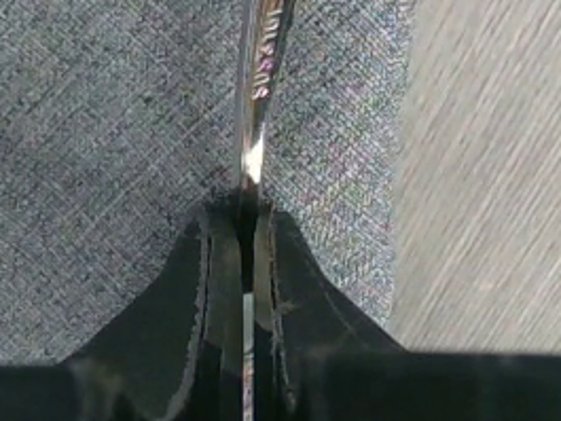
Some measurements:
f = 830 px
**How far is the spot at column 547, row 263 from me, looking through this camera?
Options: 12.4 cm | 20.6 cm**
20.6 cm

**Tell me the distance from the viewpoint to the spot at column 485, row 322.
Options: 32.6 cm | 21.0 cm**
21.0 cm

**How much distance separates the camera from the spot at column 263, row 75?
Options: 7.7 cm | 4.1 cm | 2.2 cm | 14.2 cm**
14.2 cm

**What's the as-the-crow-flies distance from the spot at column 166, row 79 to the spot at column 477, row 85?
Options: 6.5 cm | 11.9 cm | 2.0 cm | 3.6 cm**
6.5 cm

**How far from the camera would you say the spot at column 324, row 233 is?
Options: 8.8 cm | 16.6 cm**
16.6 cm

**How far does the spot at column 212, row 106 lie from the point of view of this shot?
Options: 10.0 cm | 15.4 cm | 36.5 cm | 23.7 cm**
15.4 cm

